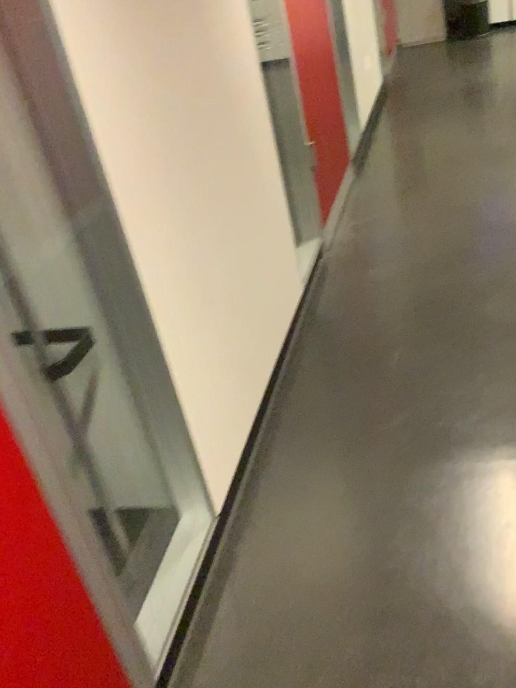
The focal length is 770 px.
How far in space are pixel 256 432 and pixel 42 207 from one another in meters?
1.03

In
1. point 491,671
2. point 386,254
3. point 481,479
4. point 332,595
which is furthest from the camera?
point 386,254

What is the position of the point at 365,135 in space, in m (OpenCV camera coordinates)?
(0.68, -1.33, 4.88)

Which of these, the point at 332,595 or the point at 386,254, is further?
the point at 386,254

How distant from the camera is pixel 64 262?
164cm

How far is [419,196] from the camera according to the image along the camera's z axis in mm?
3772

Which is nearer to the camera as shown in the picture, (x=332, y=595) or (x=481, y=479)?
(x=332, y=595)

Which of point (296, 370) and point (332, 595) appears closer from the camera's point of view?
point (332, 595)

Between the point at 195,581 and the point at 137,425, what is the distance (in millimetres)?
409

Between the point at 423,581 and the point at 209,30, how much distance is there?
1.62 meters

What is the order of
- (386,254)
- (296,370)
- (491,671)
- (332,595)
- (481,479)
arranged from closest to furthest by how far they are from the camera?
(491,671)
(332,595)
(481,479)
(296,370)
(386,254)

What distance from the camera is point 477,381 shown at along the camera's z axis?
7.67 ft

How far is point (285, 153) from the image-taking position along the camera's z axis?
3.13 metres

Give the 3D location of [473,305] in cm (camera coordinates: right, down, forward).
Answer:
(78, -14, 274)

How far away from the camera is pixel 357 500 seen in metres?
2.01

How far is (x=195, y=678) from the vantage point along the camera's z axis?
164 cm

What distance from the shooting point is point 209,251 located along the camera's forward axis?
6.91 ft

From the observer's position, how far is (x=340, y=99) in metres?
4.65

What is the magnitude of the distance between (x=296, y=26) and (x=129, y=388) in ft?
7.21

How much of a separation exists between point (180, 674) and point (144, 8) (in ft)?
4.85

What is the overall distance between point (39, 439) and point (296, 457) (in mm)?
1140

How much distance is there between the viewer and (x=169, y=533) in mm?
1870

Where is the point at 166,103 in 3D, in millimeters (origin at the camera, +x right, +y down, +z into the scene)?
(-220, -580, 1866)
